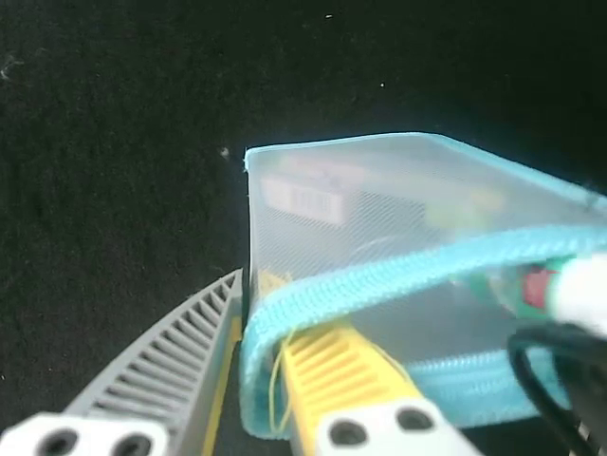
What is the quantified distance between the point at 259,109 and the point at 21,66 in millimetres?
178

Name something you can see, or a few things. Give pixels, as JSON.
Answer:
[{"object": "teal mesh pouch", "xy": [379, 218]}]

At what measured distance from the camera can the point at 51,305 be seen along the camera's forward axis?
0.300 m

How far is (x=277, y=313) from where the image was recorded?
105mm

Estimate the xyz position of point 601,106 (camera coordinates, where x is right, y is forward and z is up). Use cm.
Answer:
(20.9, 29.2, 7.8)

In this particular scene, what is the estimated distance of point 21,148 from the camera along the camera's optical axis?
1.016 ft

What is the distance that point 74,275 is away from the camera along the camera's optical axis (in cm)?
30.1

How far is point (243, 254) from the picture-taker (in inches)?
11.65

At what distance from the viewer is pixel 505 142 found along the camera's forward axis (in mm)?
293

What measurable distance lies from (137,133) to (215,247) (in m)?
0.099

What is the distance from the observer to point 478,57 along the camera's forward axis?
0.979 ft

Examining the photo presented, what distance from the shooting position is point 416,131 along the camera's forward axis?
29.7cm

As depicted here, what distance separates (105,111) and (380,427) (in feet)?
0.985

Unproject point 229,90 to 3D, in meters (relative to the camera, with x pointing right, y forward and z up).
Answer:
(-0.044, 0.305, 0.093)

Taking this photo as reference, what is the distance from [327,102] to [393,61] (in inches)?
2.10
